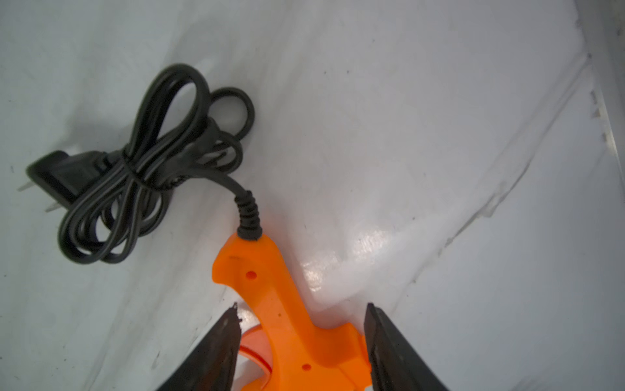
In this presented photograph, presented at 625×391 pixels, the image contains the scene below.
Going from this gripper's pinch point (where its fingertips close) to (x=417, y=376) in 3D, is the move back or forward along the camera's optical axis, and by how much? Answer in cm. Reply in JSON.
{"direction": "back", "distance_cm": 3.6}

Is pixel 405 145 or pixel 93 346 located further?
pixel 93 346

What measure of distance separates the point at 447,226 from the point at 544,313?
81 mm

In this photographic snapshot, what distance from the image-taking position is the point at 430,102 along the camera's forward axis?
0.098 metres

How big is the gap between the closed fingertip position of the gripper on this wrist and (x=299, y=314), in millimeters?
13

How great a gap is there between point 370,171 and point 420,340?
0.103 metres

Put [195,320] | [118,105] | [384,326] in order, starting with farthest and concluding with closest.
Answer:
[195,320], [118,105], [384,326]

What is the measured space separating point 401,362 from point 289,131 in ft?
0.295

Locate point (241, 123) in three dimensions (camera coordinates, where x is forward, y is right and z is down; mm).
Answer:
(101, -29, -31)

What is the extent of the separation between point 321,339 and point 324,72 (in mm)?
125

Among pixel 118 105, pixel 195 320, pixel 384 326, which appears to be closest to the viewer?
pixel 384 326

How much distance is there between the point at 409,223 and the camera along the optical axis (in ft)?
0.368

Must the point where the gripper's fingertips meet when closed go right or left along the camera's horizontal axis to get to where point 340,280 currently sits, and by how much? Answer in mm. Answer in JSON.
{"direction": "right", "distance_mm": 20}

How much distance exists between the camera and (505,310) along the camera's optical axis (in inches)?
4.90

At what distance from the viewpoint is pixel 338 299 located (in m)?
0.125

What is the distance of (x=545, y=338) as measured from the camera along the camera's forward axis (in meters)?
0.129

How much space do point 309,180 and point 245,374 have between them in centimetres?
12.4

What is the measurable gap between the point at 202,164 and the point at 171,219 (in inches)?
1.48

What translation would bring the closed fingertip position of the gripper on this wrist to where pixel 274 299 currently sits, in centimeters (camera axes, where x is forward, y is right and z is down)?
(0.2, -1.4, -0.8)

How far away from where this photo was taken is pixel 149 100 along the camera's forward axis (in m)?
0.085

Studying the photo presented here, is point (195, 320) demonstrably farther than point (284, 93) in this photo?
Yes

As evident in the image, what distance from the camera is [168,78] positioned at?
82 mm

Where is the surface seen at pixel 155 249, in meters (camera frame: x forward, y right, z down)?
(0.119, -0.081, 0.027)

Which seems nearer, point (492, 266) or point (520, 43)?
point (520, 43)

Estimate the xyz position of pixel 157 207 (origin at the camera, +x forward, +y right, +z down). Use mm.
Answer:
(112, -76, 6)

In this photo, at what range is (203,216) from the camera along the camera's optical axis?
0.372 ft

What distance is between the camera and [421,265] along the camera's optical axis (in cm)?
11.8
